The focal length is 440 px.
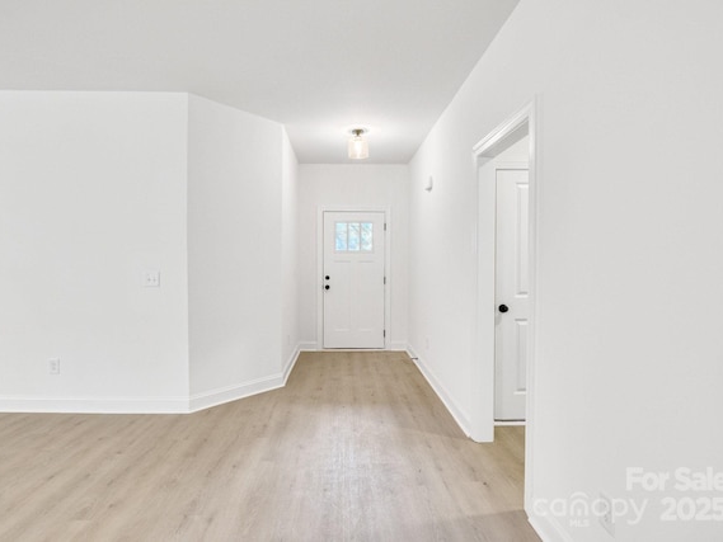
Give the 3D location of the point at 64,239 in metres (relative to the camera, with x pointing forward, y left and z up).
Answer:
(3.45, 2.38, 0.25)

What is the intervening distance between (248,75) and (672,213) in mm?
2861

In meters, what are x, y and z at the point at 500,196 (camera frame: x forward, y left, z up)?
(3.30, -1.03, 0.56)

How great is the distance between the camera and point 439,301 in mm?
4145

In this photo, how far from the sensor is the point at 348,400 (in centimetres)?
389

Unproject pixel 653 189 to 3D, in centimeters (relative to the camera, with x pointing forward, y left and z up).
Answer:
(129, -85, 24)

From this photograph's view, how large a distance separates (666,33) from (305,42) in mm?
2004

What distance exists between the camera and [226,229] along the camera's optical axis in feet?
12.5

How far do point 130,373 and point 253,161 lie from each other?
2.11 meters

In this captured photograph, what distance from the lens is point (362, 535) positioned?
1.94 m

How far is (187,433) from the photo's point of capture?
3.09 meters

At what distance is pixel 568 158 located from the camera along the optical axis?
5.83 ft

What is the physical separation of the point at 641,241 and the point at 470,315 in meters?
1.73

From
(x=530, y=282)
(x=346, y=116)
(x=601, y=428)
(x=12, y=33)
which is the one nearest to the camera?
(x=601, y=428)

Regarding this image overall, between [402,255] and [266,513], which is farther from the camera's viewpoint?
[402,255]

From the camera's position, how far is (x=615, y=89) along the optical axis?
1467mm

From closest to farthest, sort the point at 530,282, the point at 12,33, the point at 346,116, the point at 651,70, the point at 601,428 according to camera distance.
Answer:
1. the point at 651,70
2. the point at 601,428
3. the point at 530,282
4. the point at 12,33
5. the point at 346,116

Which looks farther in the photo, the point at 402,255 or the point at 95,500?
the point at 402,255

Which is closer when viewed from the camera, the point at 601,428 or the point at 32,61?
the point at 601,428

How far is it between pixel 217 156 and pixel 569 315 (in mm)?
3064

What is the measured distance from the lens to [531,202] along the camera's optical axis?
210 centimetres

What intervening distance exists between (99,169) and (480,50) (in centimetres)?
299

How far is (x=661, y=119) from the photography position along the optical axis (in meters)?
1.26
